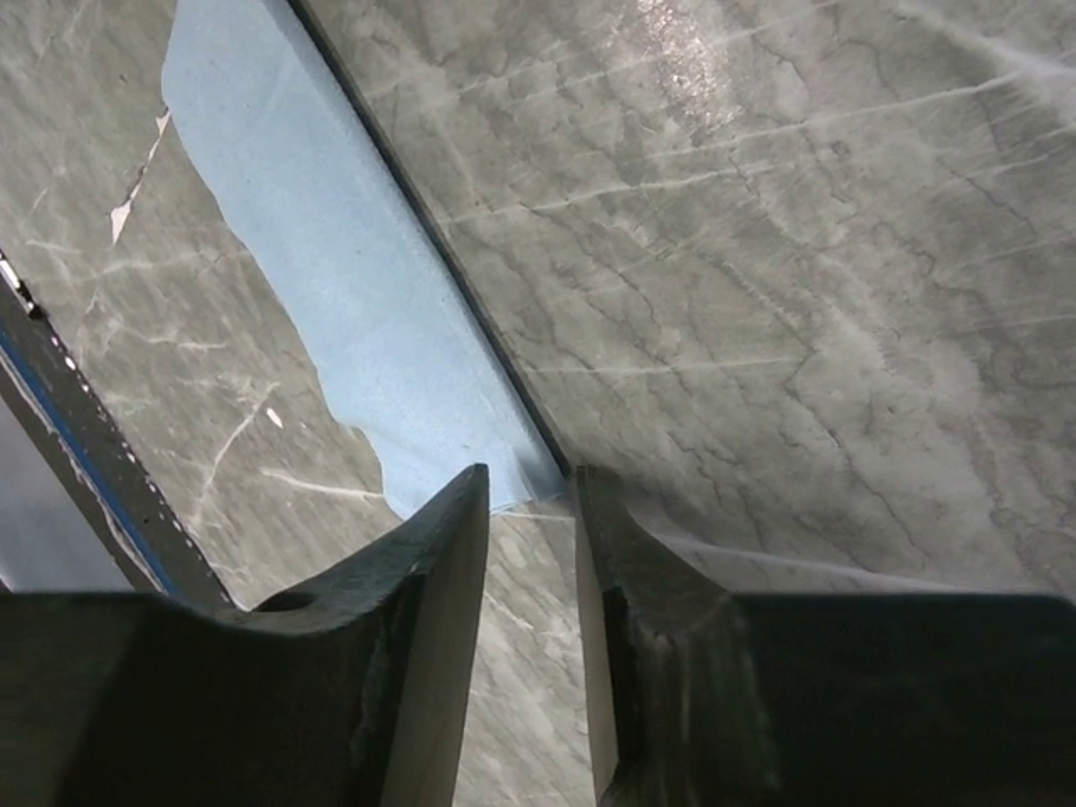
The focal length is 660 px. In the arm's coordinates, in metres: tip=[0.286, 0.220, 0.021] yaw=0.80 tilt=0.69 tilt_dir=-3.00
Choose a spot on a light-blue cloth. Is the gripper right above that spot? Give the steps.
Light-blue cloth: pixel (274, 138)
Where the gripper would land: (547, 464)
Gap right in the image: about -0.080 m
Gap up in the image: about 0.069 m
Image right, in the arm's axes = (cos(yaw), sin(yaw)) = (cos(0.80), sin(0.80)) = (0.697, 0.717)
Image up, in the arm's axes = (-sin(yaw), cos(yaw)) = (-0.717, 0.697)
Move = gap right * image right + gap up * image up = -0.080 * (0.697, 0.717) + 0.069 * (-0.717, 0.697) = (-0.105, -0.009) m
Goal = tip + move = (0.286, 0.220) + (-0.105, -0.009) = (0.181, 0.211) m
Distance to move = sqrt((-0.105)^2 + (-0.009)^2) = 0.105 m
Lined up (within 0.02 m)? 0.105 >= 0.02, so no
